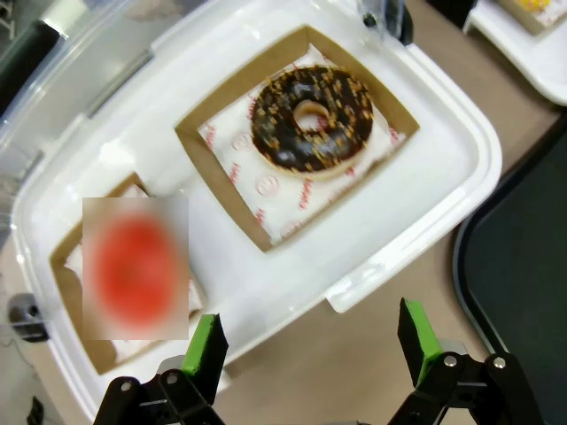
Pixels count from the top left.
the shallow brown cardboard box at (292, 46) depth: 24.2 centimeters.
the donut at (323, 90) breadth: 8.8 centimeters.
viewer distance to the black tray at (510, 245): 21.3 centimeters.
